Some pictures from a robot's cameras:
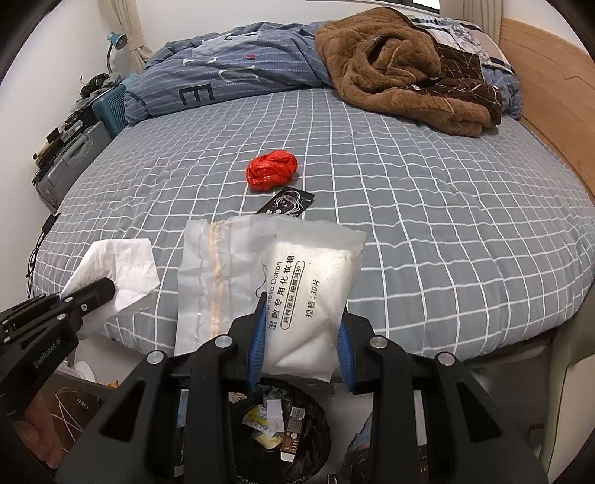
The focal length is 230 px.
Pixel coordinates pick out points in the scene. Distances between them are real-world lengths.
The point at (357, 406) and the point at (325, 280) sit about 27.0 inches from each other.
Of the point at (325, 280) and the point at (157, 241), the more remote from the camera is the point at (157, 241).
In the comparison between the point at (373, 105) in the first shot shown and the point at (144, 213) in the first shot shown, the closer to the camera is the point at (144, 213) in the first shot shown.
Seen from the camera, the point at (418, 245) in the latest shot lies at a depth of 11.1 inches.
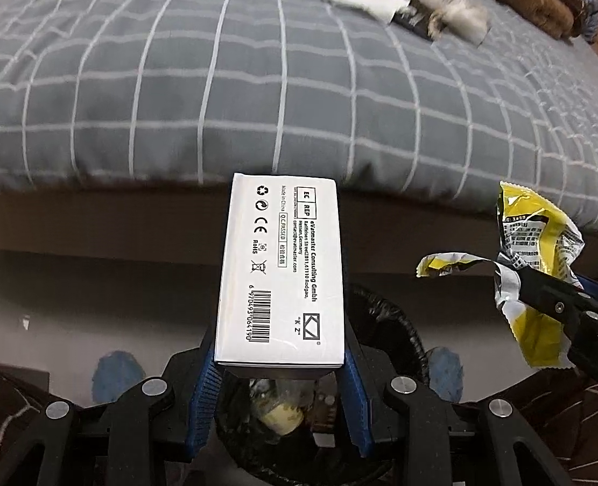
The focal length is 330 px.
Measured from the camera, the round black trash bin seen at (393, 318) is 16.6 inches away.
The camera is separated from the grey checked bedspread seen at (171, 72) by 7.3 inches.
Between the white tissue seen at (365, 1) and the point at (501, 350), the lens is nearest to the white tissue seen at (365, 1).
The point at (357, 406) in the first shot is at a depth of 22.0 inches.
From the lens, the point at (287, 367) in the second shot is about 3.6 inches away.
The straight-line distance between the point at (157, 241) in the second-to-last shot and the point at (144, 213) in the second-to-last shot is 3.5 inches.
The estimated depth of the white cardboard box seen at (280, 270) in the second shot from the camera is 4.1 inches.
